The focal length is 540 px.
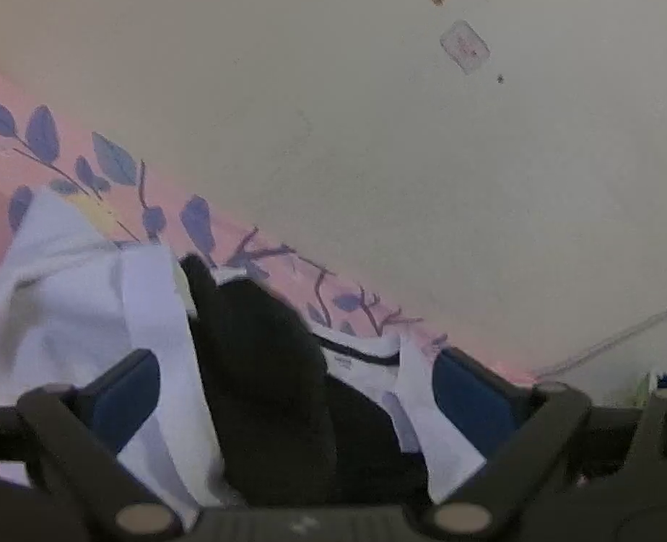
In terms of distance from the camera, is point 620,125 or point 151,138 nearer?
point 151,138

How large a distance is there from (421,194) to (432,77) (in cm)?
9.0

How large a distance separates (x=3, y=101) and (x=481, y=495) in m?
0.33

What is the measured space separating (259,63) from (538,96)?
0.640 feet

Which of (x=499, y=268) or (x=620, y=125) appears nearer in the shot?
(x=620, y=125)

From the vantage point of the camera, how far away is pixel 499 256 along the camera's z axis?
0.44 meters

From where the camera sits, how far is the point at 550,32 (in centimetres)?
32.2

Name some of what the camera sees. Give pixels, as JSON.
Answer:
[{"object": "black garment", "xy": [268, 386]}, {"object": "white garment", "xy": [58, 307]}]

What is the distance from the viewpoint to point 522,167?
1.269 ft

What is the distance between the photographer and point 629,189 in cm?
41.8

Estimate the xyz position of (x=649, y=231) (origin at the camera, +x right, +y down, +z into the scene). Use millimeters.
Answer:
(301, -33, 453)

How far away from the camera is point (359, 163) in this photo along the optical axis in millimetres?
367

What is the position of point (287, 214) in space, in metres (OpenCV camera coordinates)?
(-0.033, -0.040, 0.385)

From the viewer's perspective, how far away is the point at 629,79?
0.35m

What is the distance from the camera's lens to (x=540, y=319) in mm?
499

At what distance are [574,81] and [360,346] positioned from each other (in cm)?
24.8

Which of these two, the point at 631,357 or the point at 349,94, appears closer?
the point at 349,94

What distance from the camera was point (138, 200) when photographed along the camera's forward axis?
32.2 centimetres
